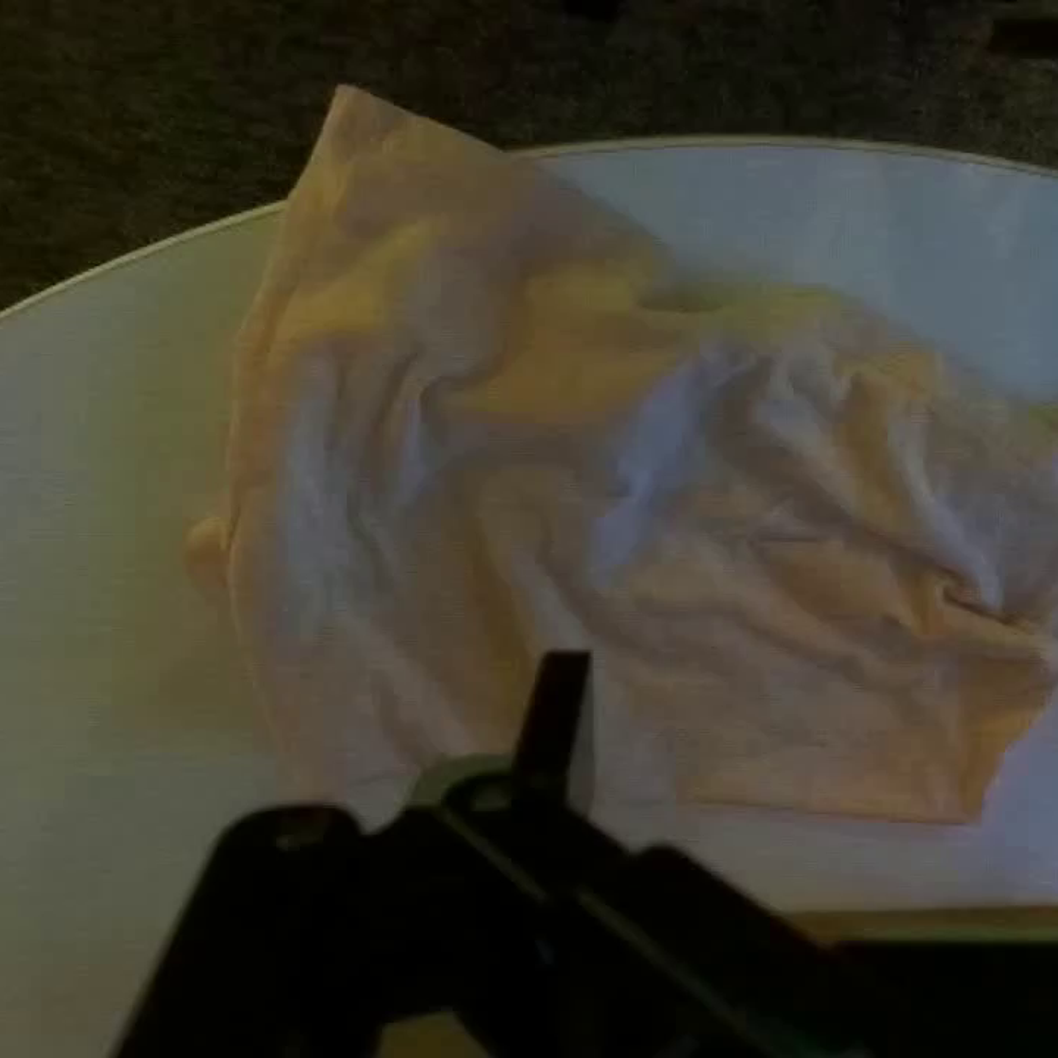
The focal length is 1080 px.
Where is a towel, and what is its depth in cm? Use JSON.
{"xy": [607, 453], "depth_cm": 46.3}
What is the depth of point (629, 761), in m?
0.539
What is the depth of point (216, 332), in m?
0.431
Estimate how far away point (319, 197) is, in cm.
41.7
